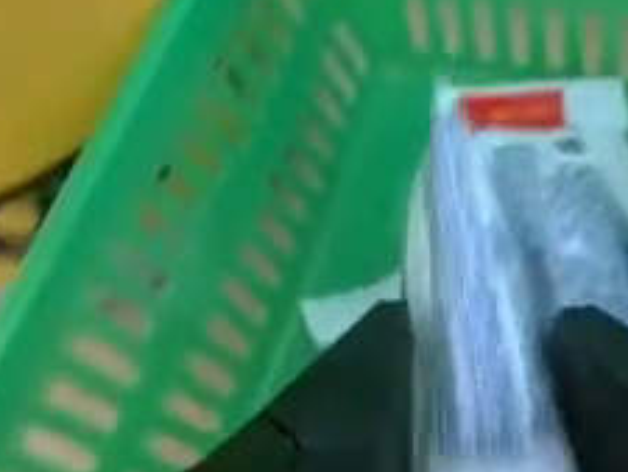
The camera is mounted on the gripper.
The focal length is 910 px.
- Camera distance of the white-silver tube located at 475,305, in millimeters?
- Roughly 100 mm from the viewpoint.
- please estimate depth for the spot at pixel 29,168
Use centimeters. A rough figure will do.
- Roughly 14 cm from the viewpoint.
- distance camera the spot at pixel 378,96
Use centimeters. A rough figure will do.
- 18 cm or so.
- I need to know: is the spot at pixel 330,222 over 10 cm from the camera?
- Yes
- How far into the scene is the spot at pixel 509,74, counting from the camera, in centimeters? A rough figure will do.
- 17 cm, roughly.
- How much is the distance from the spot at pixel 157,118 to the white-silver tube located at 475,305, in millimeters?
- It comes to 57 mm.
